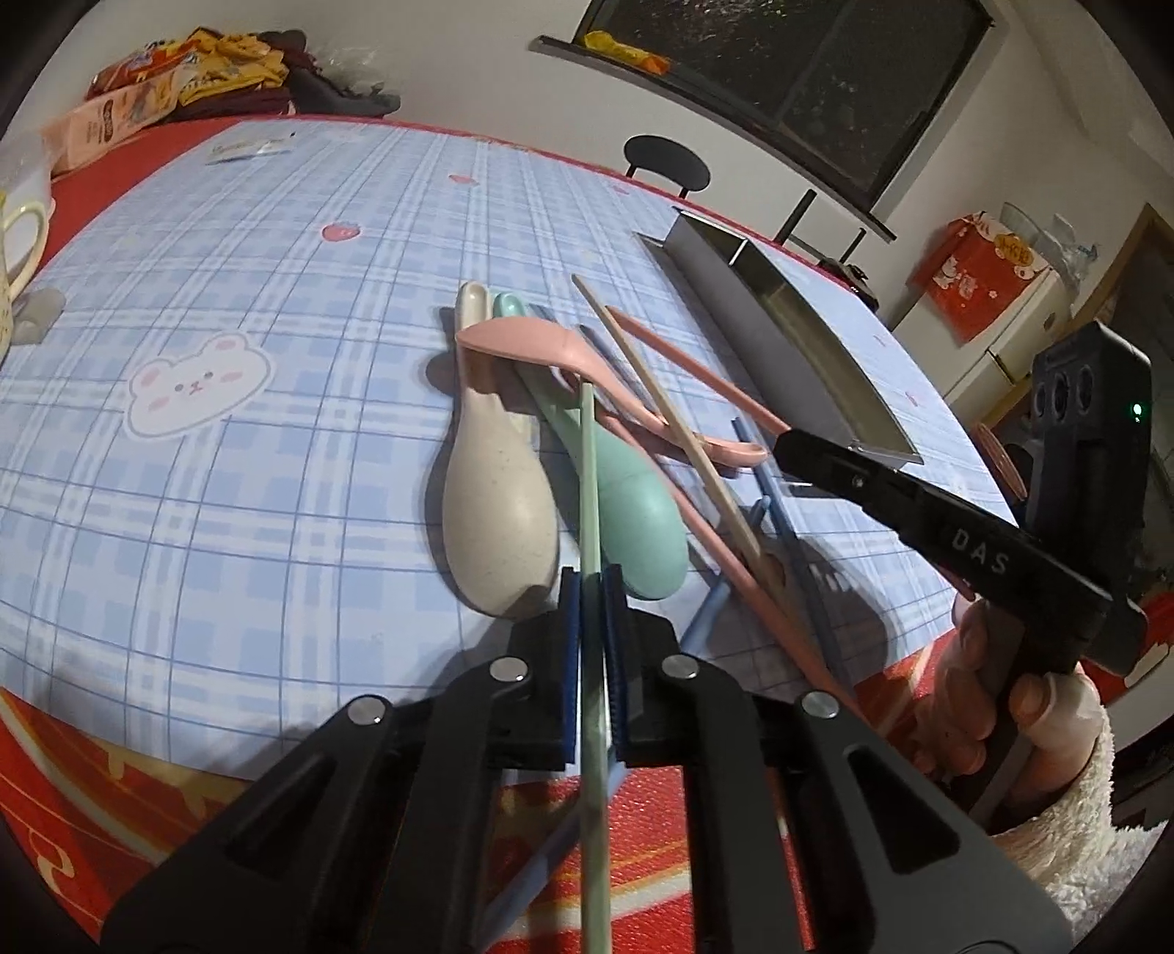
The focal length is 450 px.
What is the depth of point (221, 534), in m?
0.101
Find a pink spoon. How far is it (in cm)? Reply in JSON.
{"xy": [519, 339], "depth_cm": 16.3}
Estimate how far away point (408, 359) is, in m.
0.172
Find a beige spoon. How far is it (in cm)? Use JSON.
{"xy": [499, 518], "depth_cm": 12.9}
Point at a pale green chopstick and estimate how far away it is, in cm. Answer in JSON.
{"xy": [593, 700], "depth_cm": 8.9}
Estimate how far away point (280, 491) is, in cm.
11.8
